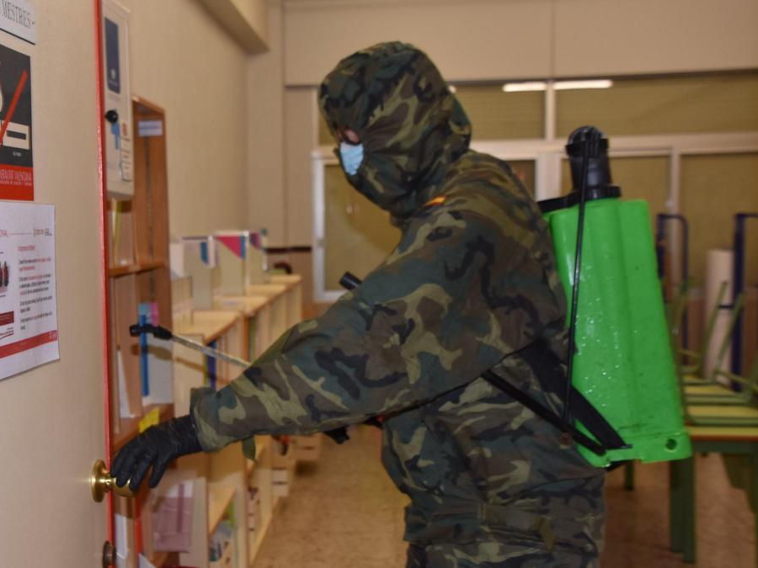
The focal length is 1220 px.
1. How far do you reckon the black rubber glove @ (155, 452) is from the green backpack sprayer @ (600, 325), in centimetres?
Around 80.8 centimetres
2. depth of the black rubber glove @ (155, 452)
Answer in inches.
Around 77.9 inches
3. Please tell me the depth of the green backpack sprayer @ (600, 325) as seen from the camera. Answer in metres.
Around 2.140 metres
